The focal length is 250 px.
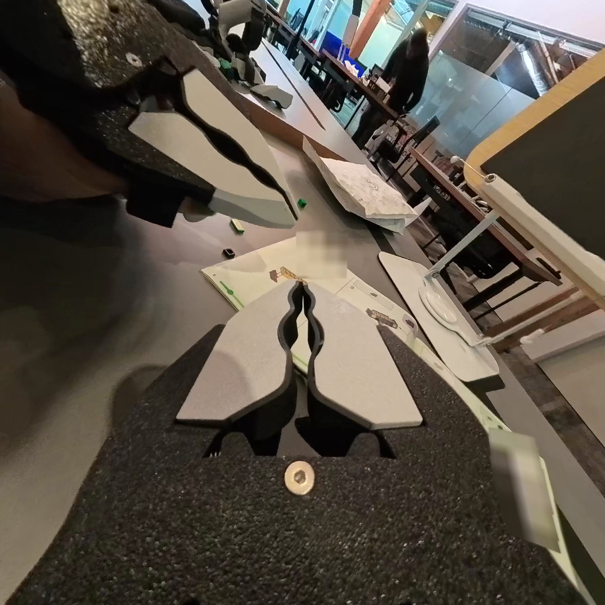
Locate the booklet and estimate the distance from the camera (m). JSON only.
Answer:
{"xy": [255, 271], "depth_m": 0.231}

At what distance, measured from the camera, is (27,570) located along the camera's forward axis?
8.3 cm

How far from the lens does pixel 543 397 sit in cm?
237.2

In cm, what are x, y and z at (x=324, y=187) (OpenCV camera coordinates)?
(4.0, -21.5, 47.4)

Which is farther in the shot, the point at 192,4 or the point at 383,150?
the point at 383,150

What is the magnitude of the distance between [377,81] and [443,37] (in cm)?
282.9

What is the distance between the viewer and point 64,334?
5.00 inches

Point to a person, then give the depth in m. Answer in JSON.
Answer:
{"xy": [409, 65], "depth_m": 2.606}

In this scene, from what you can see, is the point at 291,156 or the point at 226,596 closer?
the point at 226,596

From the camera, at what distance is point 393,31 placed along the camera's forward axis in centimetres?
494.9

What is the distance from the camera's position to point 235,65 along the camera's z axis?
1.500 ft

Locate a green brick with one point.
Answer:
(302,203)

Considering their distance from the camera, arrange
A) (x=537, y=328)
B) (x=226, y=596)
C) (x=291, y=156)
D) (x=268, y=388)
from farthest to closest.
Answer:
(x=537, y=328) → (x=291, y=156) → (x=268, y=388) → (x=226, y=596)

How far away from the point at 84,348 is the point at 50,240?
7.6cm

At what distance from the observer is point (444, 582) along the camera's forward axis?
0.125 feet

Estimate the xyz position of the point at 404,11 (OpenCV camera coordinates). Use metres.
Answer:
(1.987, -5.690, 4.963)

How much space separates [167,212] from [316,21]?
6577mm

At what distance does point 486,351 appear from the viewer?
0.408 m

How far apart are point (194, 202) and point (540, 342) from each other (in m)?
3.869

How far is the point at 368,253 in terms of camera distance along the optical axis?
0.402 metres
